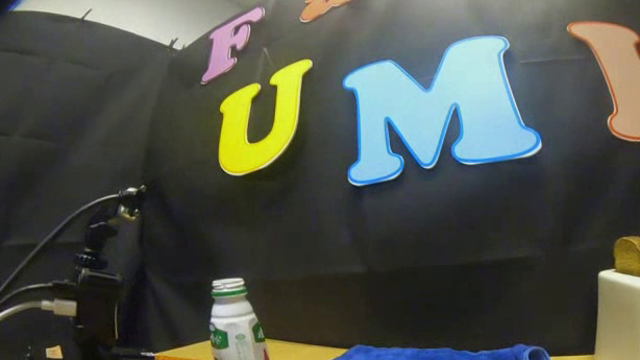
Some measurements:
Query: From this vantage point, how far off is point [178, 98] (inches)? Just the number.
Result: 44
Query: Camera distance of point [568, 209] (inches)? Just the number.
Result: 17
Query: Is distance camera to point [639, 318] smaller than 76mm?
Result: no
